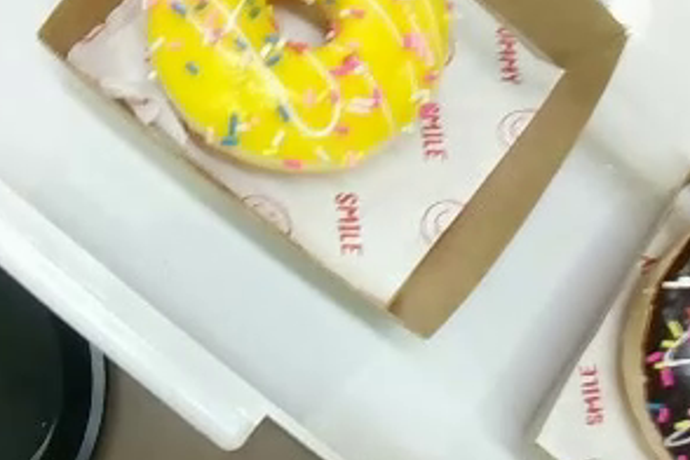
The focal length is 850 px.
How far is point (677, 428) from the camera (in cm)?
24.1
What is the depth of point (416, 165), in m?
0.272
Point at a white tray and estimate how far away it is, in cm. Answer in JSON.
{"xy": [90, 212], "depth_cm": 25.6}
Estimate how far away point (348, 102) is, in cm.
24.0
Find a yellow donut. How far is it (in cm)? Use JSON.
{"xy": [278, 104], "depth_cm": 23.6}
